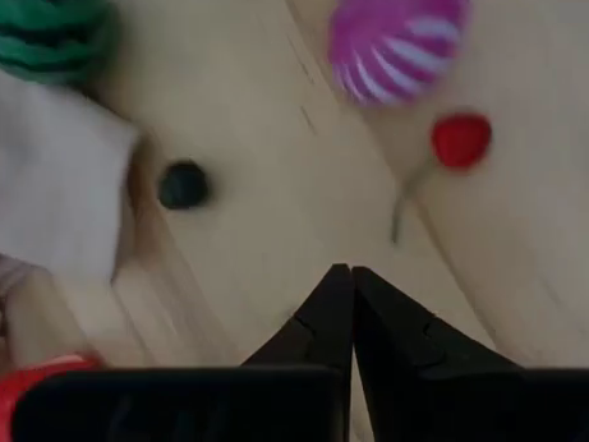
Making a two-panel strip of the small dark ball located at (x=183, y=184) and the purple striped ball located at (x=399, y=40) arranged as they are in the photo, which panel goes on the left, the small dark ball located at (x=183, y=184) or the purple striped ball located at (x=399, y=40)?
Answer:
the small dark ball
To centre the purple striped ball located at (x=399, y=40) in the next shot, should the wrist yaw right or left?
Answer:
right
